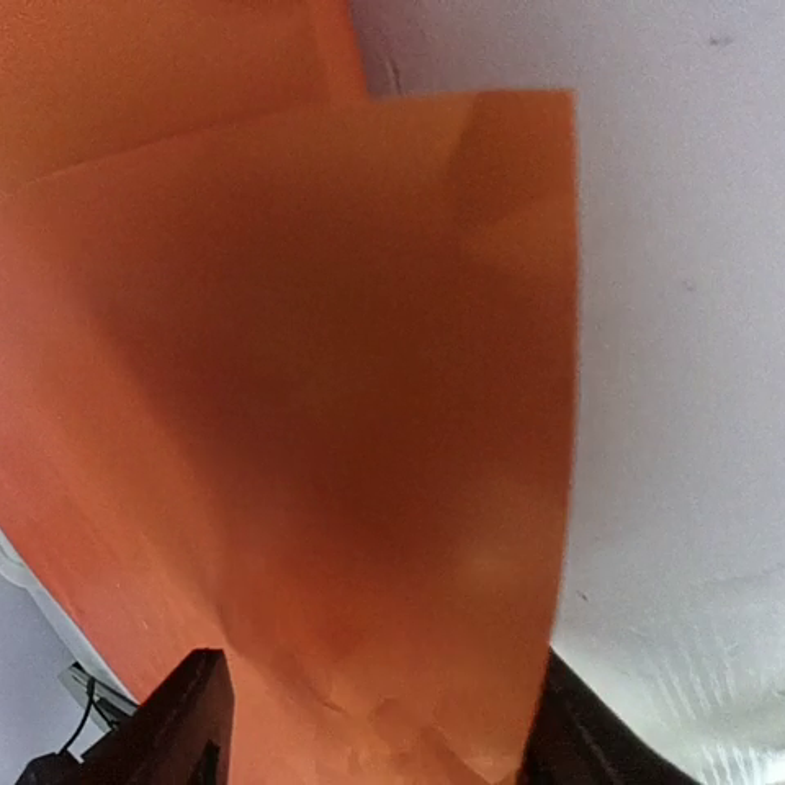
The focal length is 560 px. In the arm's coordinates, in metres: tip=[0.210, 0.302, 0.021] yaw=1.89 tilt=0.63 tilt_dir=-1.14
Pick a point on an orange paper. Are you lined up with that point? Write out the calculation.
Orange paper: at (242, 367)
Going straight down, the gripper lands at: (453, 584)
Gap right in the image ~ -0.037 m
Gap up in the image ~ 0.048 m
Image right, in the arm's axes = (cos(yaw), sin(yaw)) = (cos(1.89), sin(1.89)) = (-0.314, 0.949)
Image up, in the arm's axes = (-sin(yaw), cos(yaw)) = (-0.949, -0.314)
Move = gap right * image right + gap up * image up = -0.037 * (-0.314, 0.949) + 0.048 * (-0.949, -0.314) = (-0.034, -0.050) m
New position = tip + move = (0.210, 0.302) + (-0.034, -0.050) = (0.176, 0.252) m
Distance to move = sqrt((-0.034)**2 + (-0.050)**2) = 0.060 m
Lined up (within 0.02 m)? 0.060 >= 0.02, so no
